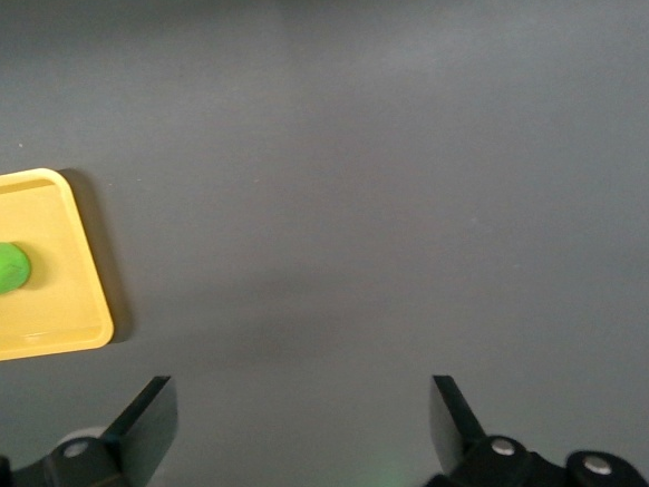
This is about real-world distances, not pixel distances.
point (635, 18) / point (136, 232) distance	67.9 cm
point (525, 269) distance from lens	57.9 cm
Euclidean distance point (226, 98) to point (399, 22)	23.3 cm
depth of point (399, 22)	51.3 cm
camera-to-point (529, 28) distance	50.3 cm
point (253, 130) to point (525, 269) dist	40.5 cm
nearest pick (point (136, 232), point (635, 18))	point (635, 18)
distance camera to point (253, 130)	55.8 cm
